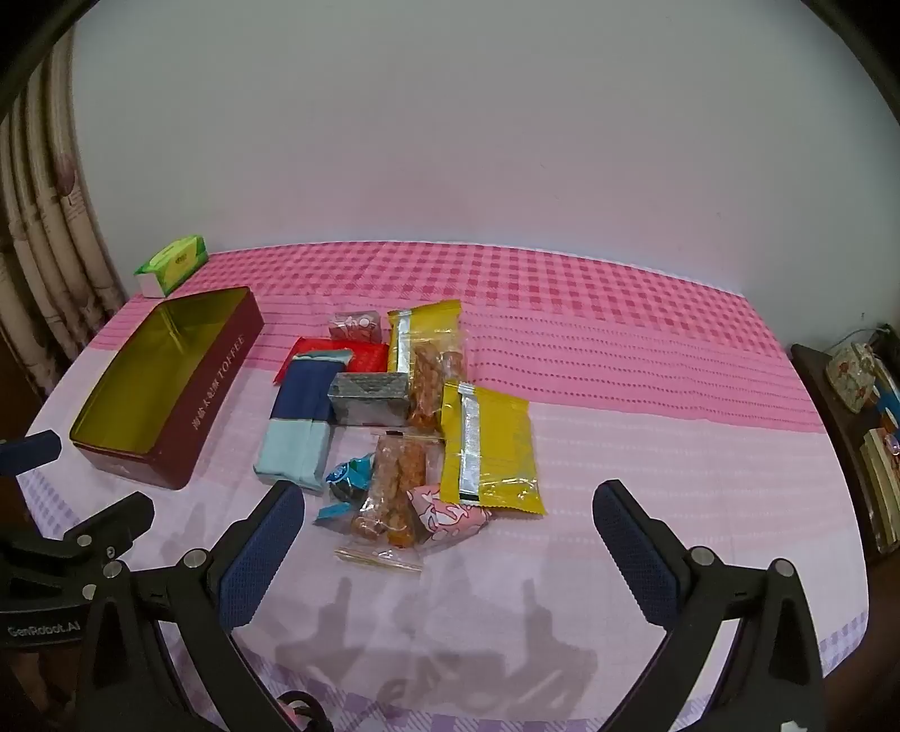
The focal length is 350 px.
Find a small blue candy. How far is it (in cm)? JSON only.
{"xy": [349, 476], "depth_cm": 20.5}
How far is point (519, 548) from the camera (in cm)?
19.6
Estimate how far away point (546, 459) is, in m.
0.241
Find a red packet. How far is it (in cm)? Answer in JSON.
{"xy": [368, 355], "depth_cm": 30.5}
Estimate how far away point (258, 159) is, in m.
0.420
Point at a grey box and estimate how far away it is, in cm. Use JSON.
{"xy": [368, 397], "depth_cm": 24.1}
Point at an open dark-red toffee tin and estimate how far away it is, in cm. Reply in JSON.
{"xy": [224, 388], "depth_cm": 28.7}
